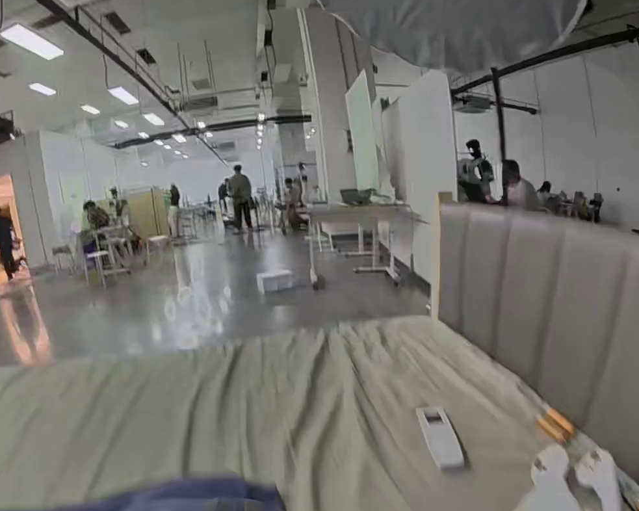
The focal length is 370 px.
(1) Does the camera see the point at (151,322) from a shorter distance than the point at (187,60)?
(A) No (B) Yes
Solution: (B)
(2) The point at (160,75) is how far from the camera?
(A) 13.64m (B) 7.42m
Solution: (B)
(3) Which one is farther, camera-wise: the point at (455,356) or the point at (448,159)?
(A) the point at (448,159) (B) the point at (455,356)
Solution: (A)
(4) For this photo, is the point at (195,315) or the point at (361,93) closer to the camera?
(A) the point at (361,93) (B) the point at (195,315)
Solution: (B)
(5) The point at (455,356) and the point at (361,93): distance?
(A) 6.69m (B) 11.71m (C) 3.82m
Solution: (C)
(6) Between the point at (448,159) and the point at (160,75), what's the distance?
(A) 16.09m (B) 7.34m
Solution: (B)
